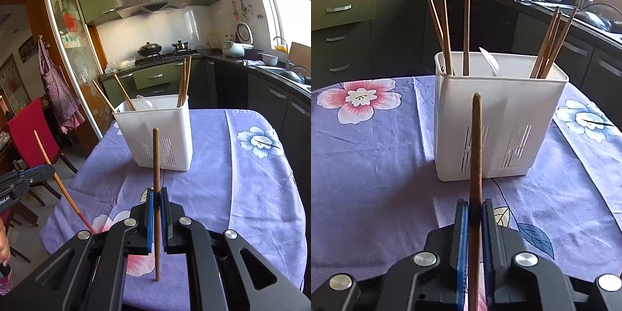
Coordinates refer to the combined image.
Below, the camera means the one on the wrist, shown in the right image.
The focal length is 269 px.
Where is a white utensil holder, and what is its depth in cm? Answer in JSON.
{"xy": [497, 122], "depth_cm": 30.0}
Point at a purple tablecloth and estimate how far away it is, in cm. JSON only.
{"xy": [353, 161], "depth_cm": 35.8}
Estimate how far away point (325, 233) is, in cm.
26.6
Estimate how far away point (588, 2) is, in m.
1.22
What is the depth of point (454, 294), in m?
0.07
